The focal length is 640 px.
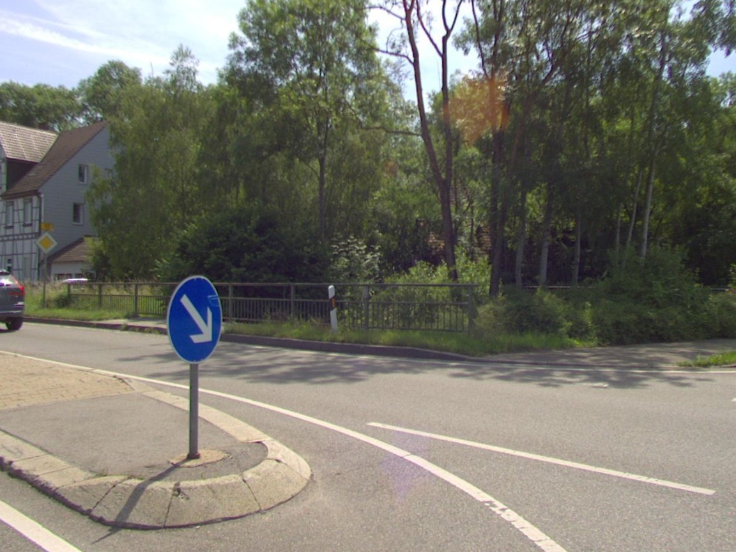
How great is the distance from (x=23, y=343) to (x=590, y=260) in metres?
27.1

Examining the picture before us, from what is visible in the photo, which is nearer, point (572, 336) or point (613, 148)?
point (572, 336)

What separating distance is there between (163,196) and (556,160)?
19.3 m

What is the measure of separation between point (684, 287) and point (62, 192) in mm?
45176

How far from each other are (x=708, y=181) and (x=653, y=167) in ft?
10.4

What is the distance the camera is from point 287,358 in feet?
37.4

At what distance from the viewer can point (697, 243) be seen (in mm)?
30951

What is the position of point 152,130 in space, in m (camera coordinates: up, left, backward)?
(7.31, 11.13, -32.66)

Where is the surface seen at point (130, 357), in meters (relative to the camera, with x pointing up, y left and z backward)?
(-1.44, 4.34, -11.65)

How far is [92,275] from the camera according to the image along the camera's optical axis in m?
43.3

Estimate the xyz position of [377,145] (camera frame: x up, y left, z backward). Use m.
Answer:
(6.26, -0.49, -31.34)

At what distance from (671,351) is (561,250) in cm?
2289

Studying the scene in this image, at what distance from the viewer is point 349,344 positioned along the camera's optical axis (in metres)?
12.0

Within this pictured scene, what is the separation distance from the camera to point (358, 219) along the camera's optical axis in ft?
102

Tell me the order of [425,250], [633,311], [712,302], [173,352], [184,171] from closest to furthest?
[173,352] < [633,311] < [712,302] < [184,171] < [425,250]

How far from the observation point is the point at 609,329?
14028 millimetres

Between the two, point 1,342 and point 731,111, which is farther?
point 731,111

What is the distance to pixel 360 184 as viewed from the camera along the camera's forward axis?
33.2 meters

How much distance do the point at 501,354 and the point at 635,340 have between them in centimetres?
489

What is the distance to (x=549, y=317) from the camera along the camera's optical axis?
14.5 meters

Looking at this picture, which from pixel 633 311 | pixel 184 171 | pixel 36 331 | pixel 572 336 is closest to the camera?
pixel 572 336

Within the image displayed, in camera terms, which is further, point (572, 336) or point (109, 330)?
point (109, 330)

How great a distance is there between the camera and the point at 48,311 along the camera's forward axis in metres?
16.1
